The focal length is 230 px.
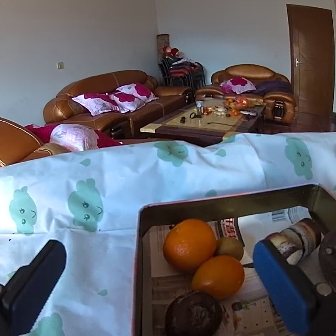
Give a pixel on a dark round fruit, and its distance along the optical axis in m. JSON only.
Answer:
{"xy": [193, 320], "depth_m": 0.119}

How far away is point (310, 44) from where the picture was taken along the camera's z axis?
3.038 m

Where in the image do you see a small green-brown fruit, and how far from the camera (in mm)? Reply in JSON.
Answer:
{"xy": [230, 247], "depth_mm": 179}

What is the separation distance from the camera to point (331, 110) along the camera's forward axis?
338.0 centimetres

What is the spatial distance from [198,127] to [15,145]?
118.3cm

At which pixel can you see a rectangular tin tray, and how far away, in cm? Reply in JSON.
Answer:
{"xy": [328, 197], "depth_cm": 19.3}

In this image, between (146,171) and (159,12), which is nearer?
(146,171)

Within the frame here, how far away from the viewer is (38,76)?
2.150 metres

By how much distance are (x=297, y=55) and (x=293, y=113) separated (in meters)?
1.447

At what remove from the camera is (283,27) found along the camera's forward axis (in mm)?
3108

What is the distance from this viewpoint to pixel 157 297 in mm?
163

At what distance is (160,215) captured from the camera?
21.2 cm

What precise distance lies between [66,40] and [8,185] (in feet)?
9.522

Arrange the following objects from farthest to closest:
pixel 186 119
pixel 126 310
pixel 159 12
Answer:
pixel 159 12 → pixel 186 119 → pixel 126 310

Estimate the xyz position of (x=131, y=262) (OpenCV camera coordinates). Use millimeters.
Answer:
(-35, 90, 201)

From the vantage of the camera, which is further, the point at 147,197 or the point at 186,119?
the point at 186,119

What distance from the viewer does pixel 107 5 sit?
2803mm

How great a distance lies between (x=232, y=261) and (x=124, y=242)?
0.393 ft

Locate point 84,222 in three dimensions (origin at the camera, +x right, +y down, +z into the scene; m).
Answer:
(-0.100, 0.064, 0.251)

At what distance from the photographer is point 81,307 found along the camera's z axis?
152mm
